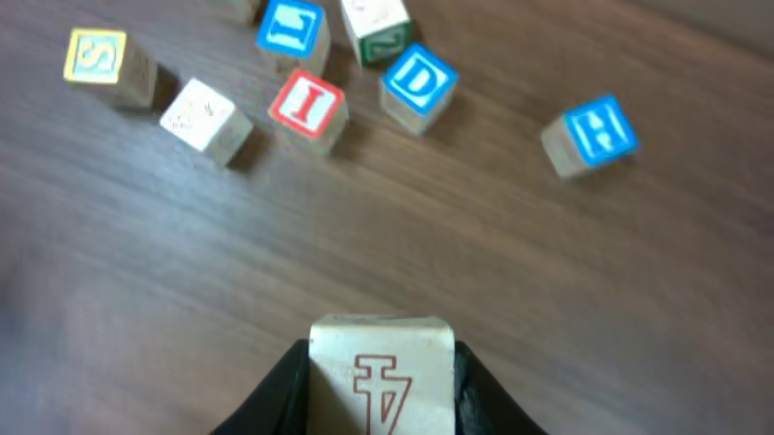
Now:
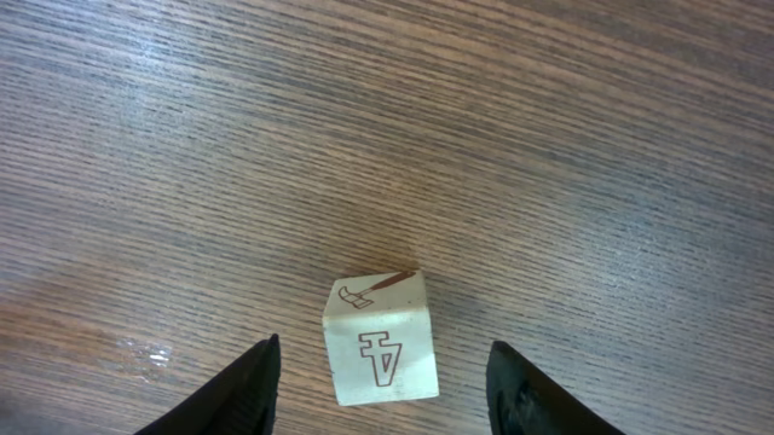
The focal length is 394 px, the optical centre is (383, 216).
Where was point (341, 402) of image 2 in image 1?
out of view
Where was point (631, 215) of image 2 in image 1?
out of view
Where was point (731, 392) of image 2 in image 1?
out of view
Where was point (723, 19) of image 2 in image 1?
[629, 394]
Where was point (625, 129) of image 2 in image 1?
out of view
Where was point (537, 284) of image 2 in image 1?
out of view
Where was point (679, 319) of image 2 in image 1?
out of view
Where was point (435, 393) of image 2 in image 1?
out of view
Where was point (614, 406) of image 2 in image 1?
out of view
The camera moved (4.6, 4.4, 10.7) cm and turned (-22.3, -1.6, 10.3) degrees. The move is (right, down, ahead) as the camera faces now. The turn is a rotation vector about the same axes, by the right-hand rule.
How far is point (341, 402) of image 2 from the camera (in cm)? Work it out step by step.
Match in image 1: out of view, so can't triangulate
Depth ≈ 11.0 cm
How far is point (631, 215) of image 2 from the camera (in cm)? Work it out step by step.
Match in image 1: out of view, so can't triangulate
Depth ≈ 13.0 cm
